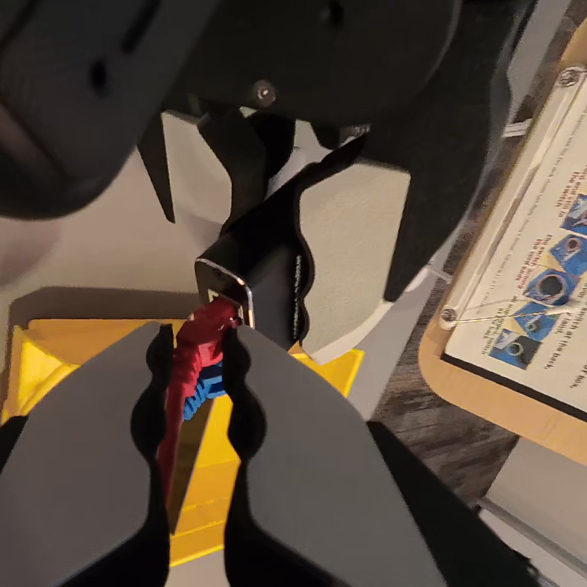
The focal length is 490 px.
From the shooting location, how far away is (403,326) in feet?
2.317

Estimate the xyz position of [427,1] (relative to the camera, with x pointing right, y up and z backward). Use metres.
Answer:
(0.020, 0.047, -0.095)

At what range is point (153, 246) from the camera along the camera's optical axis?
39.2 cm

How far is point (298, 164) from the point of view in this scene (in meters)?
0.263

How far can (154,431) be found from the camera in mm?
100

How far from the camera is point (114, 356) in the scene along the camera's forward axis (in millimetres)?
107

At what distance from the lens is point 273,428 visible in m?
0.091

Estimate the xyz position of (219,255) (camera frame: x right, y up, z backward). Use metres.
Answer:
(-0.024, 0.009, -0.145)

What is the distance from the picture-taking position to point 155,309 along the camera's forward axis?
41.4 centimetres

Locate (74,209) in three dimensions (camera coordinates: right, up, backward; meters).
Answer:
(-0.023, 0.008, -0.049)

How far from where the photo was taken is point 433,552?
0.230ft

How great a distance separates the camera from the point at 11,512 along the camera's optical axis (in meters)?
0.064
